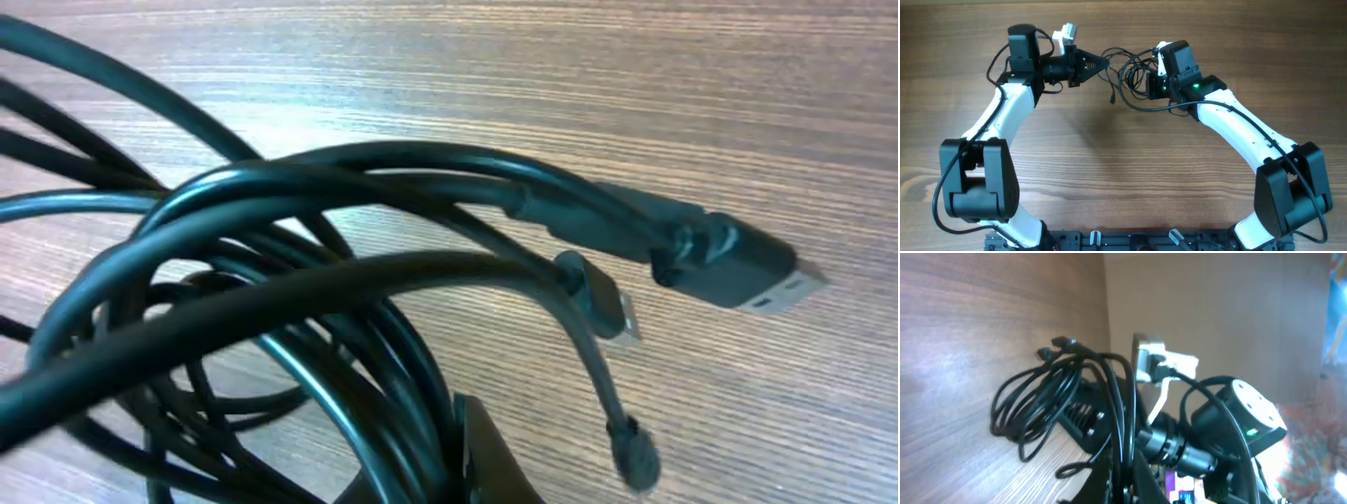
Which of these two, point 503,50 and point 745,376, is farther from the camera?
point 503,50

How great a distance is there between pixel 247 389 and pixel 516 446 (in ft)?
0.46

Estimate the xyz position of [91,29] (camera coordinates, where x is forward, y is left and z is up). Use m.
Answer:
(0.327, 0.256, 0.162)

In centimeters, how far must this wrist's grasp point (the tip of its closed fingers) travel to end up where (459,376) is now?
11.8

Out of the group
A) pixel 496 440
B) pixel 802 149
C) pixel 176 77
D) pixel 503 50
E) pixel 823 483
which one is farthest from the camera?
pixel 176 77

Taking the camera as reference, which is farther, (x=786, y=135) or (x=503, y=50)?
(x=503, y=50)

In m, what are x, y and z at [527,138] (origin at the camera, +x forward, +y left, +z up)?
(0.223, -0.041, 0.055)

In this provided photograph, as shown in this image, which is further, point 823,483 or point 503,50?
point 503,50

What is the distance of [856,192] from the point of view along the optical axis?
0.18m

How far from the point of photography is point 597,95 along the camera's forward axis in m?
0.22

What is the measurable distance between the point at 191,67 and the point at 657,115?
0.923ft

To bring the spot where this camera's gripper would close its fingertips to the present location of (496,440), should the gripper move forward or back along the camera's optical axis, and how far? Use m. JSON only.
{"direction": "back", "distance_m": 0.022}

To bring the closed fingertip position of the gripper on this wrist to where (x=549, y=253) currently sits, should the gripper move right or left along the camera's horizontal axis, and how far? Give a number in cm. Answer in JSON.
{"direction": "right", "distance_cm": 4.8}

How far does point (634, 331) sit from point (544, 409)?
5.1 cm

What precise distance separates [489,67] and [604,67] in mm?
57

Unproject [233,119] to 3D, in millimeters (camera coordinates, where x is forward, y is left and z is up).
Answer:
(275, 128, 80)

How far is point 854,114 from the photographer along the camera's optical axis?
187mm

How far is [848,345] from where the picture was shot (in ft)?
0.57

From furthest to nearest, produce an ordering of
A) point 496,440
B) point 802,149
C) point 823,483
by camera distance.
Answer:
point 802,149 → point 823,483 → point 496,440

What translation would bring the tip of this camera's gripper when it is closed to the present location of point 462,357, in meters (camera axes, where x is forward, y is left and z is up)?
(0.117, -0.008, -0.015)

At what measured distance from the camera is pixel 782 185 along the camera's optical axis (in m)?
0.19

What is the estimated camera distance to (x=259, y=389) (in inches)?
9.31

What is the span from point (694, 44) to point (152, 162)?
12.38 inches

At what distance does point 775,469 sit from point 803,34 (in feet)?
0.60

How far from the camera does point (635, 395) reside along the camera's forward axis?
0.19m

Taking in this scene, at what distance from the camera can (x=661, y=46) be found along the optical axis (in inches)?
8.43

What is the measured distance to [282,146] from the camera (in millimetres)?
261
